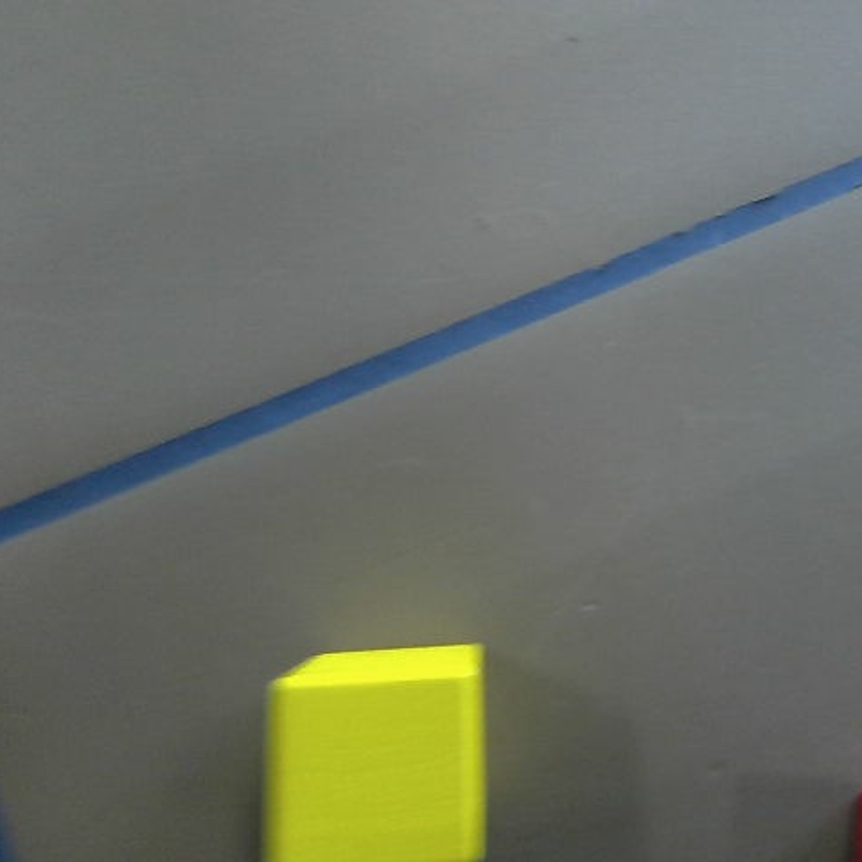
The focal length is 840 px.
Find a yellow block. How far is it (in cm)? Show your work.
Location: (376, 771)
Endpoints: (268, 753), (482, 753)
Span in the image = 482 - 268 = 214 px
Physical span ~ 5.3 cm
Distance from the camera = focal length * physical span / span in the image = 840 * 5.3 / 214 = 20.8 cm
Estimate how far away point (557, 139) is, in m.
0.28
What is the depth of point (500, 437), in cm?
26.9
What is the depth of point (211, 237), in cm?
26.9
